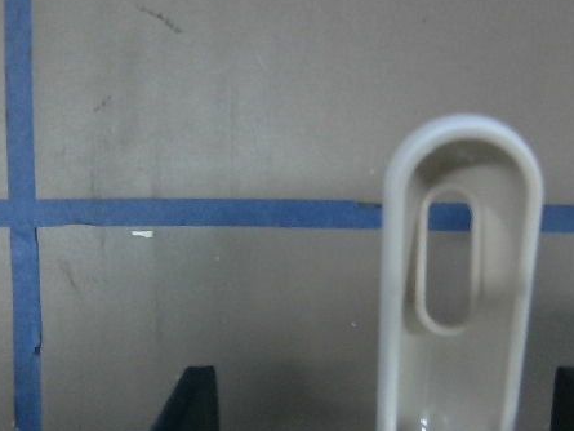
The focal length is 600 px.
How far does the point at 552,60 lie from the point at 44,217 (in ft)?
0.623

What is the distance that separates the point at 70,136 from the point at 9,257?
0.162 feet

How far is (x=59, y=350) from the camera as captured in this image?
0.222 meters

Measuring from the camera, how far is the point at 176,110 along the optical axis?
221 millimetres

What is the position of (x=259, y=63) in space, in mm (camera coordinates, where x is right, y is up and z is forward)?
(-9, 54, 218)

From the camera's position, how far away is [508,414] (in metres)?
0.199

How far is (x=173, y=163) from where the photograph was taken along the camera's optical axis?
0.220 m

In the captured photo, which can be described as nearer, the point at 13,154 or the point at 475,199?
the point at 475,199

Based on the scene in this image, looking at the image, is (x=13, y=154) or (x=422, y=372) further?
(x=13, y=154)

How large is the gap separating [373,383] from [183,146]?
109mm

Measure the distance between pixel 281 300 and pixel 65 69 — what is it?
115 mm

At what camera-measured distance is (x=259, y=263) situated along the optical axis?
0.214 m

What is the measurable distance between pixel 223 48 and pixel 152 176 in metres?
0.052

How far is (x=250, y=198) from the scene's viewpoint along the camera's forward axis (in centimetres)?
21.6

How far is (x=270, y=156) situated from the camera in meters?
0.216

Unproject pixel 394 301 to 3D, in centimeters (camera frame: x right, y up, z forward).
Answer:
(3.8, -3.0, 20.7)

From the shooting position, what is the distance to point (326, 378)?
0.686 ft

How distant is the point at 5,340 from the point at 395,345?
0.142m

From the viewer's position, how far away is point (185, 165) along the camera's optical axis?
8.64 inches

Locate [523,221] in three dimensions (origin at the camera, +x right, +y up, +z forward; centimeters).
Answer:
(8.2, -0.2, 20.1)
